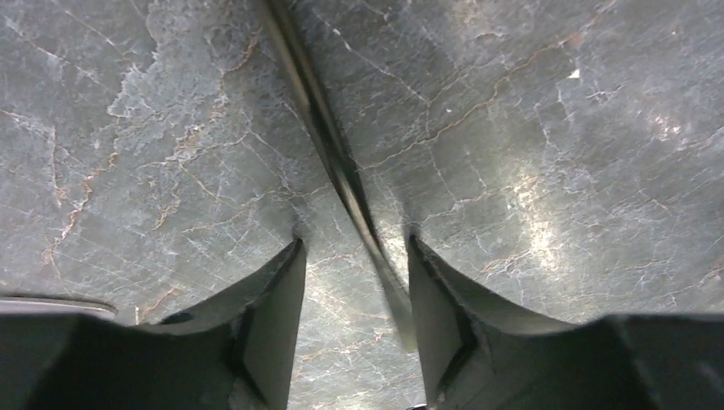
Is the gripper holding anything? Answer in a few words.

Apparently not; its fingers look open.

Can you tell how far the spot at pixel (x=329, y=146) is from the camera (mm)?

121 millimeters

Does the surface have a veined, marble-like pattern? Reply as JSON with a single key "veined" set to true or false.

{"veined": true}

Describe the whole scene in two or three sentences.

Two black gripper fingers reach in from the bottom of the view over a grey, marble-like surface with pale and brownish veins. A long, thin, dark object with a lighter lower end runs down from the top edge to between the fingers. Part of another slim, greyish object with a rounded end shows at the left edge, and bright reflections shine on the surface.

